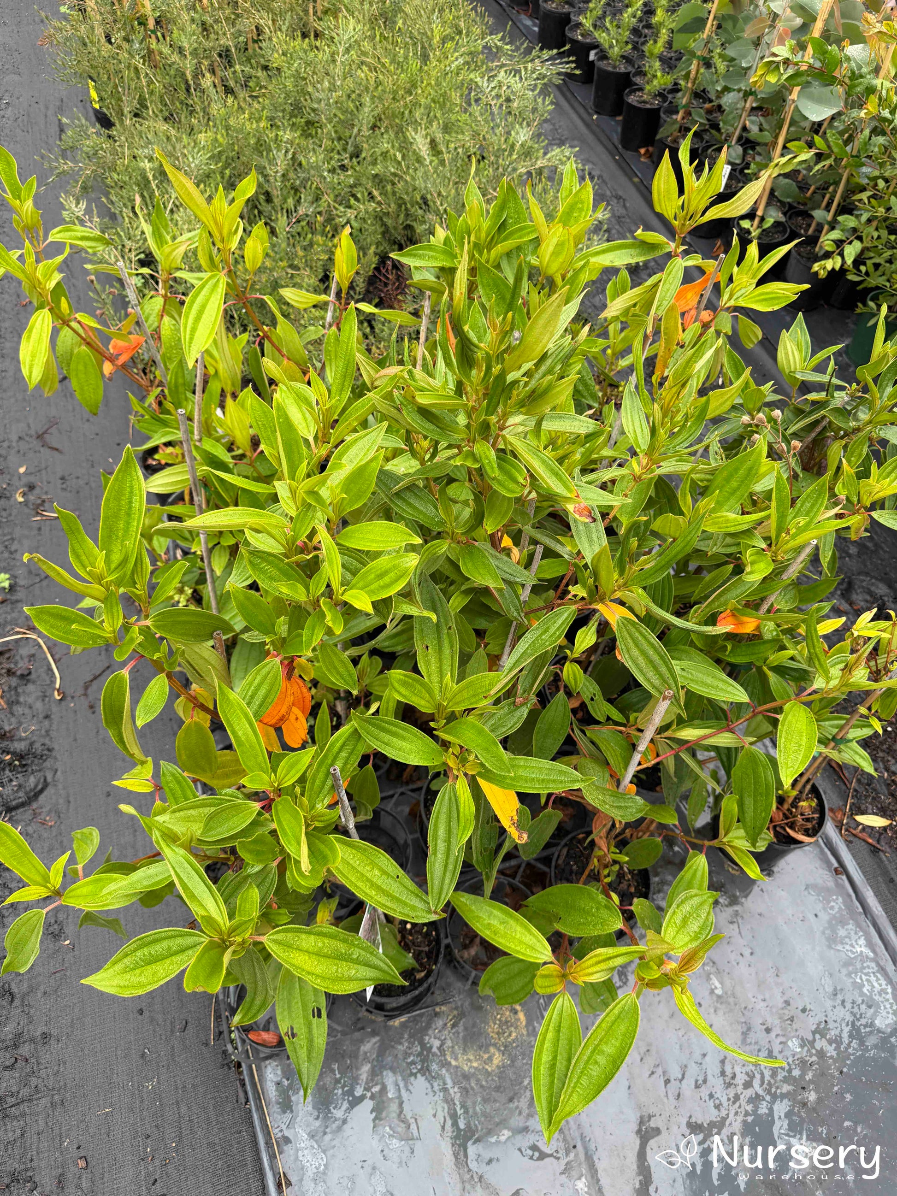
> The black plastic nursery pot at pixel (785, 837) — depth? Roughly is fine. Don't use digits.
one hundred three centimetres
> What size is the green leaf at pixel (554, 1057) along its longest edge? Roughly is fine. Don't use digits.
ten centimetres
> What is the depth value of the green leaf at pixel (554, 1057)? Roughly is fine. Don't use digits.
sixty-four centimetres
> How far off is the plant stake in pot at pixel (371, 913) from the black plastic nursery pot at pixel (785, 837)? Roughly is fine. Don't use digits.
fifty-two centimetres
